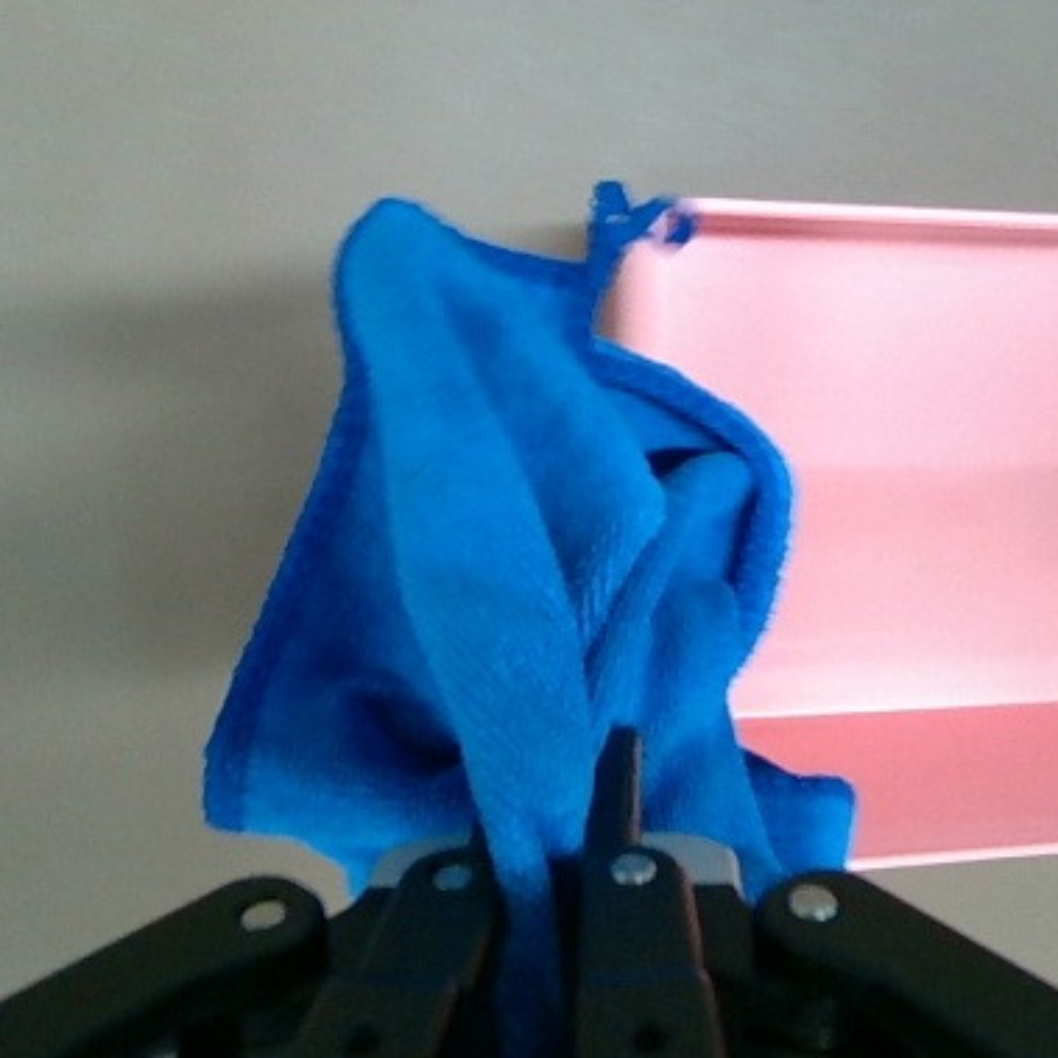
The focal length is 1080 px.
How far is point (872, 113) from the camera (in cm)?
43.7
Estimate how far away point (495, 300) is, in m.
0.170
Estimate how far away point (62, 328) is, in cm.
40.0
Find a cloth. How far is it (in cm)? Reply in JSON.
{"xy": [531, 562], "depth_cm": 13.9}
